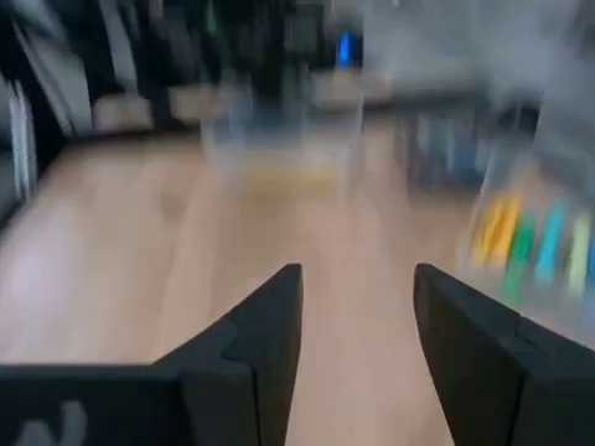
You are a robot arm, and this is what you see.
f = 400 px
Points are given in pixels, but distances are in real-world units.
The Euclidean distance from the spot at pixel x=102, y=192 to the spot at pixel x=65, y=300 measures 20 cm.
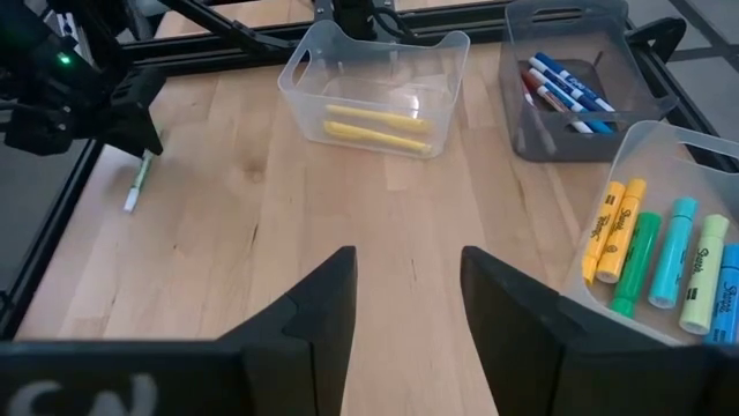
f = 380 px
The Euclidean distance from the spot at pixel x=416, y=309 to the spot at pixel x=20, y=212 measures 47 cm.
